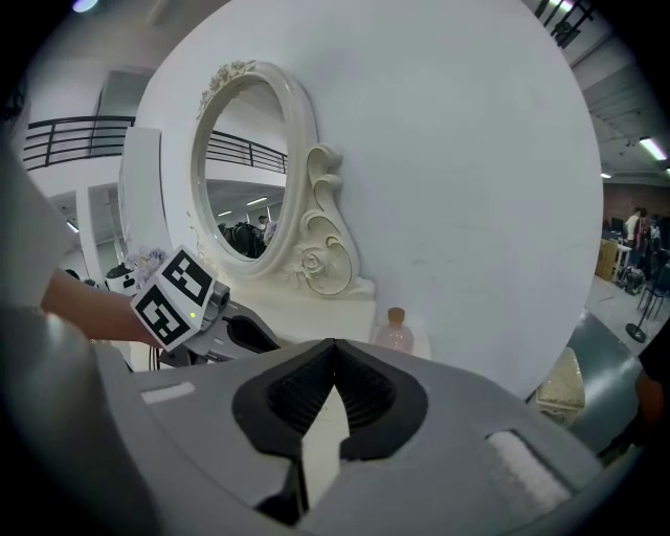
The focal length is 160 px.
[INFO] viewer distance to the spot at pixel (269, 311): 13.7 in
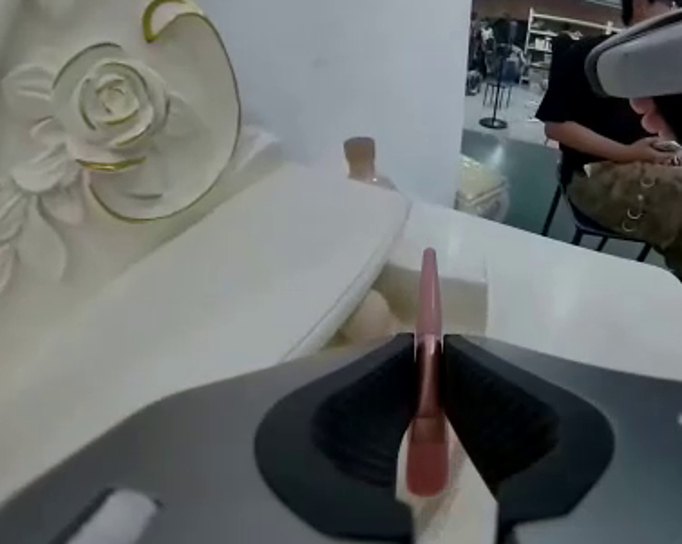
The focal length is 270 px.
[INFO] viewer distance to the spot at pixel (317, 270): 6.1 in
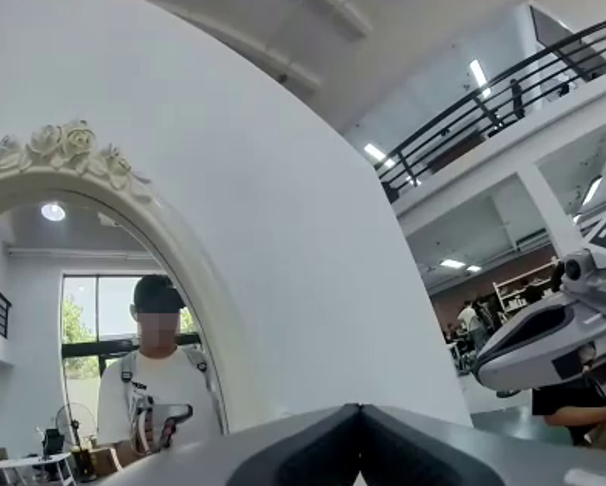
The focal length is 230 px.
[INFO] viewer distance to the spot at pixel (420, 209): 104.8 in
